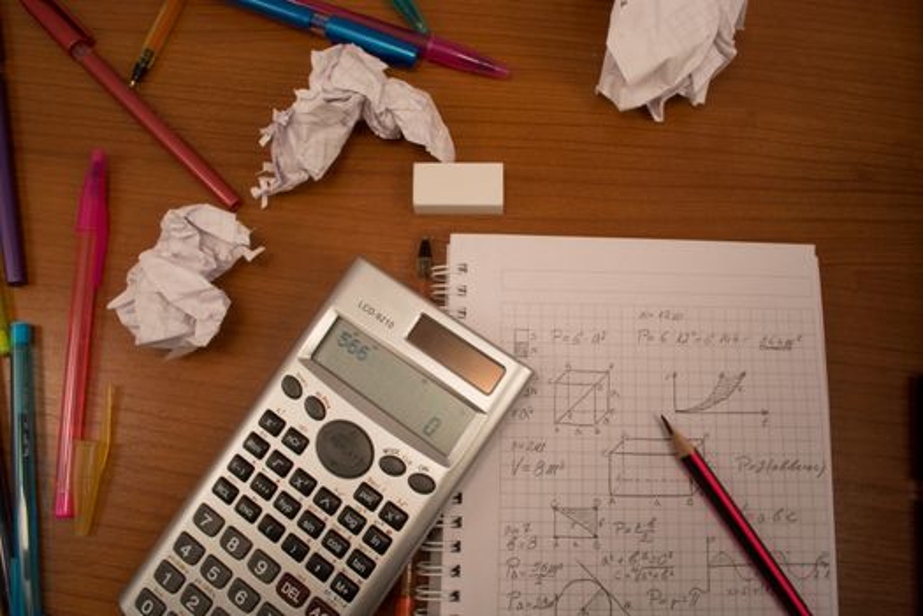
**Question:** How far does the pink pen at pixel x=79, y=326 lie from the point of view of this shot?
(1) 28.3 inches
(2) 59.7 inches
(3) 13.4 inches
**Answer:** 3

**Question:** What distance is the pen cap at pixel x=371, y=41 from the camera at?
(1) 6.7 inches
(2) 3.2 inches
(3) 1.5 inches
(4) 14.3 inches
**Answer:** 4

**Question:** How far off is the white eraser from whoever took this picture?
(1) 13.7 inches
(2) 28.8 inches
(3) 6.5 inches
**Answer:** 1

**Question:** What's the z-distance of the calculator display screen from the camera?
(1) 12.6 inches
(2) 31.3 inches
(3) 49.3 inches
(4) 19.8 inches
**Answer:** 1

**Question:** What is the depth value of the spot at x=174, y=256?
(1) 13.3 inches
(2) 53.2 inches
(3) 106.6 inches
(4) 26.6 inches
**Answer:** 1

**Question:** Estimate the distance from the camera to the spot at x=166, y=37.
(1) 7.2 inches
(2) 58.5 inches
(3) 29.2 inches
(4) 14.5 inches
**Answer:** 4

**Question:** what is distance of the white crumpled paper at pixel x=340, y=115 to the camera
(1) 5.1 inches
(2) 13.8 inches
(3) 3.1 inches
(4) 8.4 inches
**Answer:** 2

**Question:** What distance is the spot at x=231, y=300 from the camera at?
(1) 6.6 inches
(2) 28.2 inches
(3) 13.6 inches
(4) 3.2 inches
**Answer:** 3

